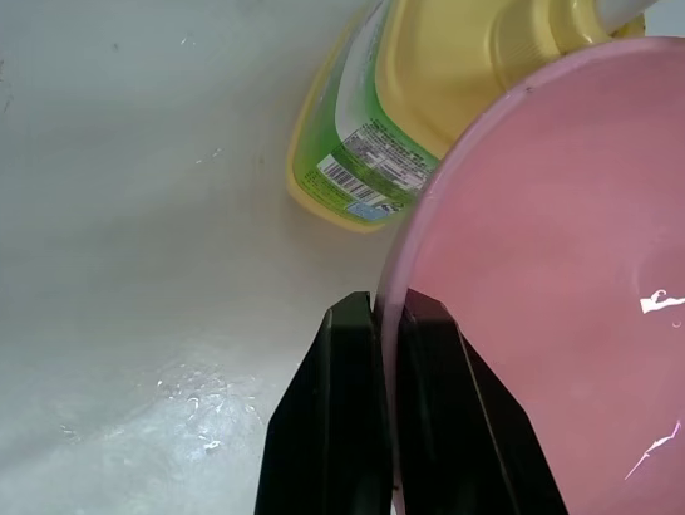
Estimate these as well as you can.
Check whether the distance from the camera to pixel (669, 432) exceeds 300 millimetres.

no

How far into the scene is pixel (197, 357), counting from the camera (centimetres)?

~25.9 centimetres

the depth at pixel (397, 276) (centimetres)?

~8.0 centimetres

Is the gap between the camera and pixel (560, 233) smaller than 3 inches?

no

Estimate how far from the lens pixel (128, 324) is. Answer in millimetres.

~250 millimetres

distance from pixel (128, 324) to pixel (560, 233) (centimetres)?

~20.8 centimetres

